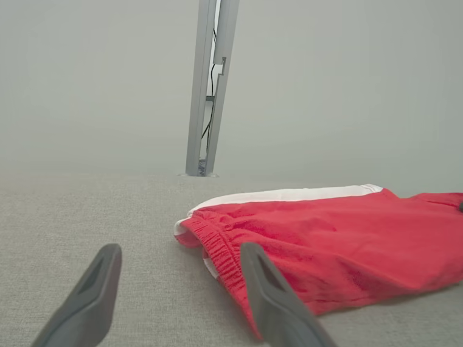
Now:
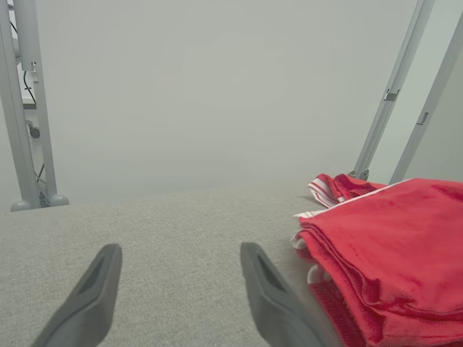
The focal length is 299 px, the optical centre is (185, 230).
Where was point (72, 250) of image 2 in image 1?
hidden
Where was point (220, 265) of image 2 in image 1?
hidden
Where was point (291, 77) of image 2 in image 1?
out of view
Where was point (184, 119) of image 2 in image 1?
[343, 119]
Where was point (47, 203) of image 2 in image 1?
[203, 180]
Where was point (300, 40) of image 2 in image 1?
out of view
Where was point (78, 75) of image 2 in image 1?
[256, 72]
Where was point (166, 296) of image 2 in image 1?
hidden
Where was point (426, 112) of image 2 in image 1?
out of view
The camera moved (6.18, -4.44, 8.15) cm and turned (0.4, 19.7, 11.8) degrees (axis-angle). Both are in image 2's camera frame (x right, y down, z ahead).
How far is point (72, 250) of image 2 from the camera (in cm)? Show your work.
Match in image 1: hidden, so can't triangulate
Estimated depth ≈ 27.7 cm
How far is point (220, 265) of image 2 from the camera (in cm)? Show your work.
Match in image 1: hidden, so can't triangulate
Estimated depth ≈ 27.0 cm
